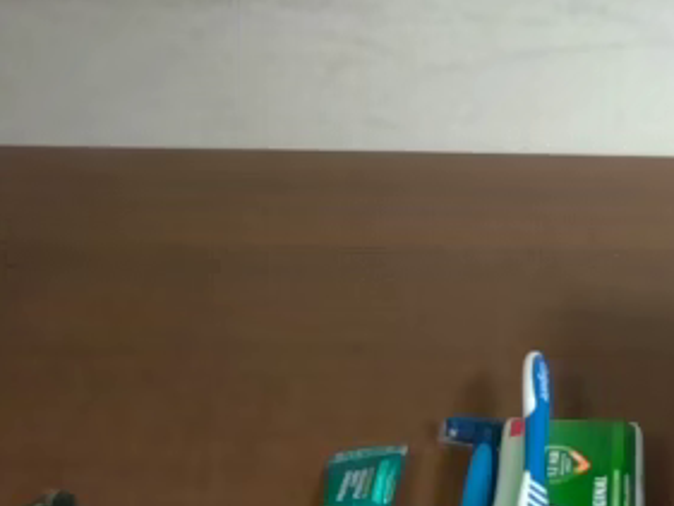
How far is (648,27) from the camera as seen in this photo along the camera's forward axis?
548 mm

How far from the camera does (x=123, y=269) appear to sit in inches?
19.12

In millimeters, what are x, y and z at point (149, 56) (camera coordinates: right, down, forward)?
(-135, -146, 611)

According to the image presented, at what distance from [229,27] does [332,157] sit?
120 mm

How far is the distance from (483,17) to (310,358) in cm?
30.2

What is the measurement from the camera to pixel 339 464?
0.323 m

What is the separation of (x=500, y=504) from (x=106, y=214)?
0.364 meters

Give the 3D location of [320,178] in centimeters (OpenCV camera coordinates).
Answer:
(-1.0, -5.5, 58.7)

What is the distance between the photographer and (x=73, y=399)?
1.265ft

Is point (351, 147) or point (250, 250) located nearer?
point (250, 250)

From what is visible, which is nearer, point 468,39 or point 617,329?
point 617,329

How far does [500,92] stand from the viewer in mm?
589

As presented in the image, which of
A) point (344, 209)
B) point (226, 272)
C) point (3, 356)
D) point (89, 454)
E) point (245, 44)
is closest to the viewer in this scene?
point (89, 454)

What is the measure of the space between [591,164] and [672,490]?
339 millimetres

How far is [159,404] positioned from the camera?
1.239ft

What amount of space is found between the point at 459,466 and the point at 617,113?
366 millimetres

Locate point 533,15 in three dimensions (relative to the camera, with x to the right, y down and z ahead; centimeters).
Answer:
(14.4, -17.5, 55.7)

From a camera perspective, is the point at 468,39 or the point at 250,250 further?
the point at 468,39

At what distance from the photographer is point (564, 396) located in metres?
0.361

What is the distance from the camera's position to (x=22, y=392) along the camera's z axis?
393 millimetres

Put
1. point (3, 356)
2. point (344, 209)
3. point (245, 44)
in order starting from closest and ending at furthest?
point (3, 356)
point (344, 209)
point (245, 44)

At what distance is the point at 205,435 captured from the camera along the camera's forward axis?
0.357m

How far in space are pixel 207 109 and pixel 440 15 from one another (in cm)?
19.3
